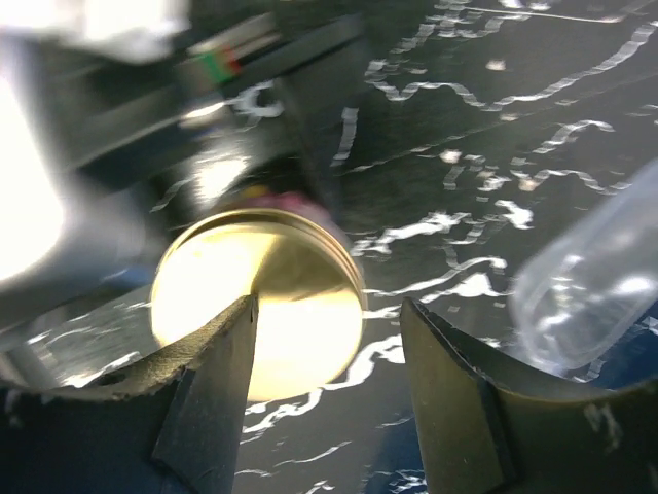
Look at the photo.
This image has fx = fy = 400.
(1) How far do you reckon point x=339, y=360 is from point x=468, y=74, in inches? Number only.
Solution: 6.1
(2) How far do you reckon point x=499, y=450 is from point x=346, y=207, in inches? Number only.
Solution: 6.7
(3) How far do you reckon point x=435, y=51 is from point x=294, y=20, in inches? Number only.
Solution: 2.8
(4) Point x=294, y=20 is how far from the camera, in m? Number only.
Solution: 0.187
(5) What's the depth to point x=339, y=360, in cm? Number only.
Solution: 16.3
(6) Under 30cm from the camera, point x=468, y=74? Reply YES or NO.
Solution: YES
